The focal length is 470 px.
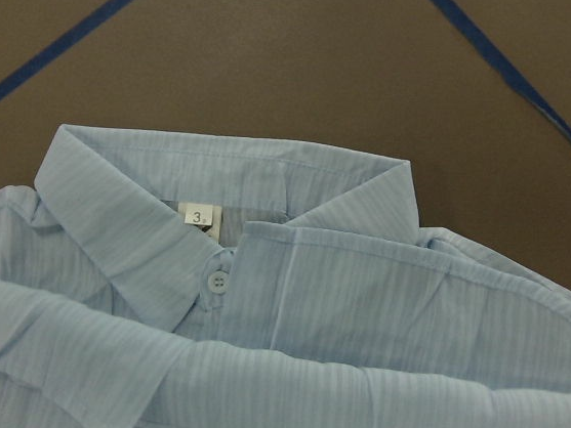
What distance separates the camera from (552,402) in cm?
20.3

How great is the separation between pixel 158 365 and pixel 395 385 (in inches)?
3.88

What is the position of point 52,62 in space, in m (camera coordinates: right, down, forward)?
(-0.140, -0.091, 0.285)

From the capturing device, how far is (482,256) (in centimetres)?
24.0

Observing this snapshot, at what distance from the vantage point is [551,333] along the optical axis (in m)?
0.225

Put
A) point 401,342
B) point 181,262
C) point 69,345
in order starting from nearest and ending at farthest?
1. point 69,345
2. point 401,342
3. point 181,262

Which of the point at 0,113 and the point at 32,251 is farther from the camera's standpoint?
the point at 0,113

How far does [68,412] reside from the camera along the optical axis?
200mm

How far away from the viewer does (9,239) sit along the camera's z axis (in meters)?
0.260

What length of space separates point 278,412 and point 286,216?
0.337ft

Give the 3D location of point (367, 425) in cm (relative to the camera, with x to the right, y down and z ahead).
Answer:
(3.3, 8.5, 19.2)

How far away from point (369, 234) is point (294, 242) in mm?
37

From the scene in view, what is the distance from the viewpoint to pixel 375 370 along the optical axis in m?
0.203

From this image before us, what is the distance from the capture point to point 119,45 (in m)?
0.283

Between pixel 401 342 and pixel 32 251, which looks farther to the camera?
pixel 32 251

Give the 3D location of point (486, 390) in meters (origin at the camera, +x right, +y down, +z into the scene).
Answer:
(0.087, 0.076, 0.205)

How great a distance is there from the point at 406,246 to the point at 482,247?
0.152 ft

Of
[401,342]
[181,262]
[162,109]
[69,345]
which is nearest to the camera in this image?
[69,345]

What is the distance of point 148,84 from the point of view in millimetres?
279

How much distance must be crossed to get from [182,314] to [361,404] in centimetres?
10.4

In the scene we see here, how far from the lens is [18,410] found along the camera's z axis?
21.5 cm

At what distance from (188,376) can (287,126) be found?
0.475 feet

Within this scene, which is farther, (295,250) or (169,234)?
(169,234)
